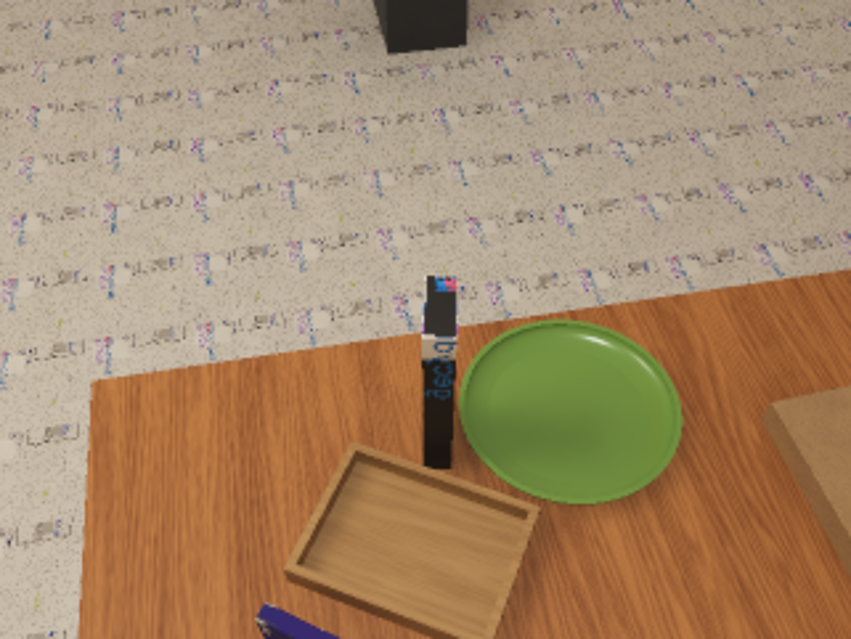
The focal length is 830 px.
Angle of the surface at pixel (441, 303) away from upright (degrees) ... 90 deg
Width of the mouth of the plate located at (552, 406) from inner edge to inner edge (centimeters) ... 15.3 centimetres
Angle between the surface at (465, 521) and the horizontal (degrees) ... 0 deg
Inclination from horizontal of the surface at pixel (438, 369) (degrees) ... 90 deg
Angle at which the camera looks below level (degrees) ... 50 deg
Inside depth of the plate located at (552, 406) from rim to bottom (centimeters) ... 1.1 centimetres
